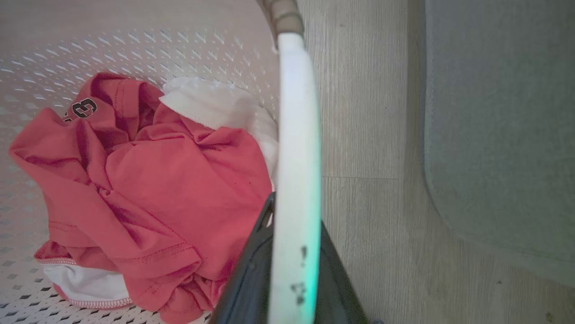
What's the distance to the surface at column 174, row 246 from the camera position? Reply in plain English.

About 166 millimetres.

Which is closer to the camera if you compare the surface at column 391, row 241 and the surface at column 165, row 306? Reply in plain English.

Should be the surface at column 165, row 306.

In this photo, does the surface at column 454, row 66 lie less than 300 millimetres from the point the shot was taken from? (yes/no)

Yes

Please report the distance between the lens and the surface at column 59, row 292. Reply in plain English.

It's about 180 millimetres away.

